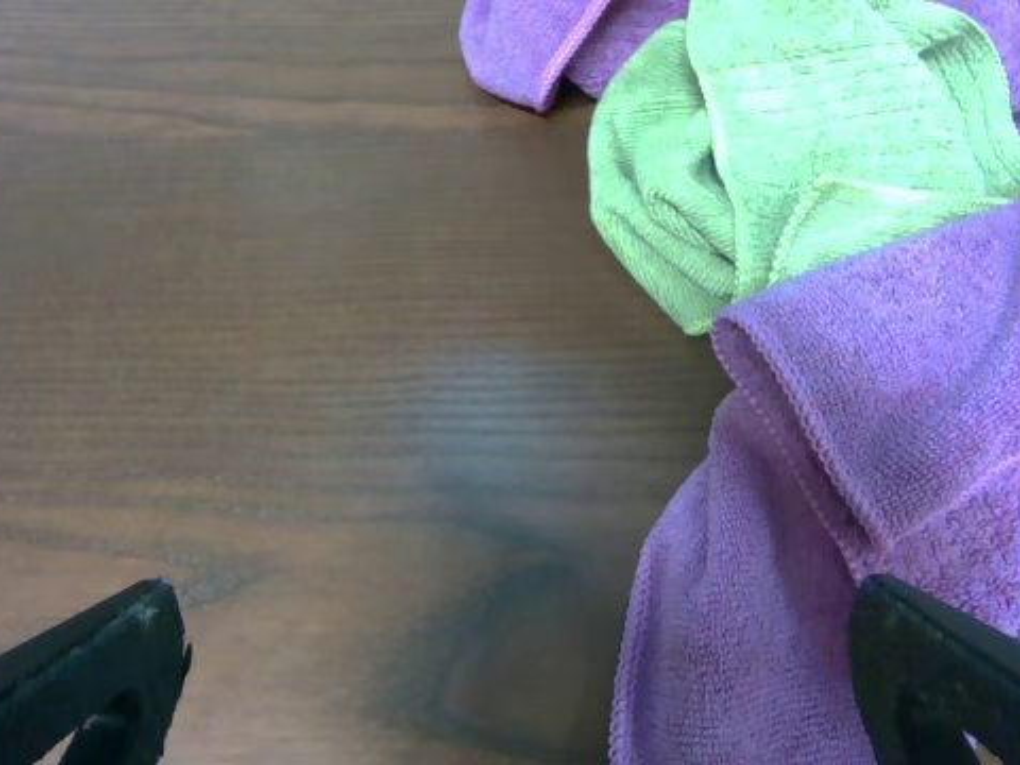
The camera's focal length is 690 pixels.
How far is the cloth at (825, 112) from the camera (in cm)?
22.9
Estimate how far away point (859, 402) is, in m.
0.159
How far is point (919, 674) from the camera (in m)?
0.080
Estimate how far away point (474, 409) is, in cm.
21.5
